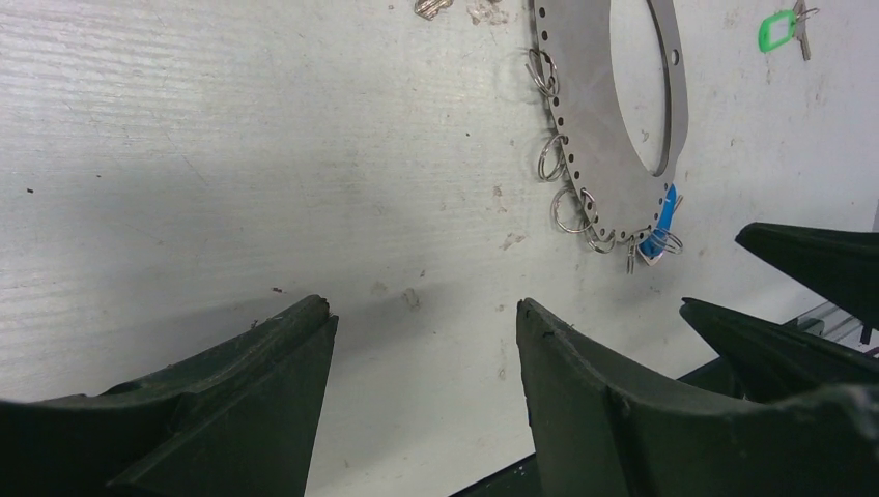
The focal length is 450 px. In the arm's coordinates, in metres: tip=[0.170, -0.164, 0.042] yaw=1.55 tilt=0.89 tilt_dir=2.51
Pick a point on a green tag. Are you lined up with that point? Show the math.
Green tag: at (780, 25)
Where the gripper would land if lowered straight down: (373, 282)
Gap right in the picture ≈ 0.328 m
Gap up in the picture ≈ 0.150 m
Picture right, in the arm's axes = (cos(yaw), sin(yaw)) = (cos(1.55), sin(1.55)) = (0.021, 1.000)
Picture up, in the arm's axes = (-sin(yaw), cos(yaw)) = (-1.000, 0.021)
Move = gap right · picture right + gap up · picture up = 0.328 · (0.021, 1.000) + 0.150 · (-1.000, 0.021) = (-0.143, 0.331) m
Goal = tip + move = (0.170, -0.164) + (-0.143, 0.331) = (0.027, 0.167) m
Length of the move = √((-0.143)² + 0.331²) = 0.361 m
Lined up (within 0.02 m)? 0.361 ≥ 0.02, so no
